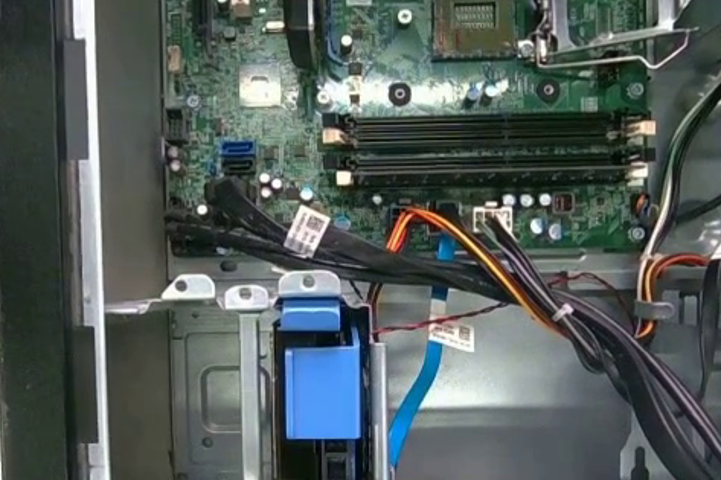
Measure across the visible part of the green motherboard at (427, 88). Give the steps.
Physical span ≈ 24.3 cm
Endpoints: (166, 88), (645, 88)
Span in the image = 645 - 166 = 479 px
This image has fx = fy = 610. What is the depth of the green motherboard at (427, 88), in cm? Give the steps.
Distance from the camera = focal length · physical span / span in the image = 610 · 24.3 / 479 = 30.9 cm
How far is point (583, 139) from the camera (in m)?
0.30
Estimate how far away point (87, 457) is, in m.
0.16
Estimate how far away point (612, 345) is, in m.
0.25
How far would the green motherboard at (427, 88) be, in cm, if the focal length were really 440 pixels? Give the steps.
Distance from the camera = focal length · physical span / span in the image = 440 · 24.3 / 479 = 22.3 cm
